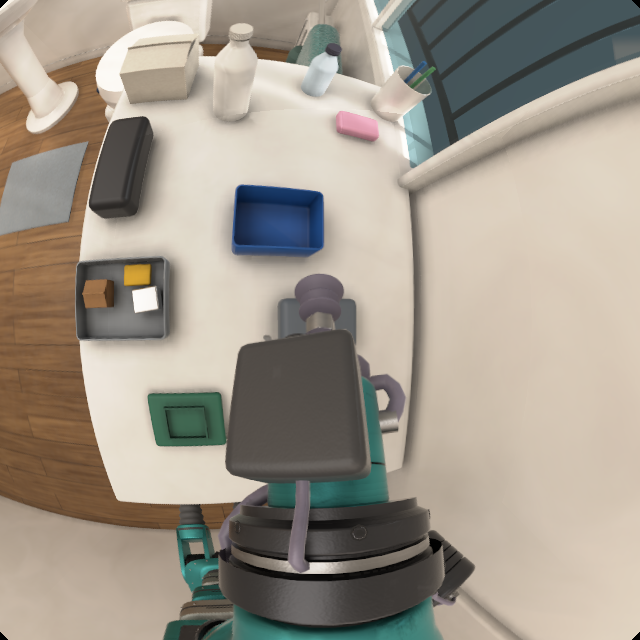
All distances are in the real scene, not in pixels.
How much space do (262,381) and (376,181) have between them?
1.838 ft

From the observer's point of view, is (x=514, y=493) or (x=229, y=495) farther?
(x=229, y=495)

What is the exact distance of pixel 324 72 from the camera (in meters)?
0.373

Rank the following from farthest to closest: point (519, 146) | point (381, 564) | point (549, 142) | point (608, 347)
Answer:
point (519, 146) → point (549, 142) → point (608, 347) → point (381, 564)

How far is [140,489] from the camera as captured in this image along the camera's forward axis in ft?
1.238

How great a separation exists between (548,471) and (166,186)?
76.6 centimetres

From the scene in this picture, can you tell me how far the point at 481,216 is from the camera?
383 mm

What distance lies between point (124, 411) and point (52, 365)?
1195 mm

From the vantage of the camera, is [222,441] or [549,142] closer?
[549,142]

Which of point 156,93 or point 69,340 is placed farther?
point 69,340

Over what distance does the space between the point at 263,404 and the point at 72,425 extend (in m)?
1.699

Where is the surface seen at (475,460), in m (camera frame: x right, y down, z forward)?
(0.285, 0.257, 0.390)

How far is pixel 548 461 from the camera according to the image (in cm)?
25.2

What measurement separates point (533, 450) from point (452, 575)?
0.736 ft

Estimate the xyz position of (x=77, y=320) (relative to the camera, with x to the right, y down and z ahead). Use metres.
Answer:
(-0.395, 0.001, 0.313)

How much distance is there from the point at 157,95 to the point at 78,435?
160.1 centimetres

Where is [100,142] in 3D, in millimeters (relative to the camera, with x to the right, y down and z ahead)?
(-1226, -991, 909)

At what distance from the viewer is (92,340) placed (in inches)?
12.70

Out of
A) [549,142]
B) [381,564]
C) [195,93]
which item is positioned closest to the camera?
[381,564]

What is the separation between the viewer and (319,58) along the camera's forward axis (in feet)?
1.141

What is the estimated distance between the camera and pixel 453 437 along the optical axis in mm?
451

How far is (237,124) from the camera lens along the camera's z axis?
16.12 inches

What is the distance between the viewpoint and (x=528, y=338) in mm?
313
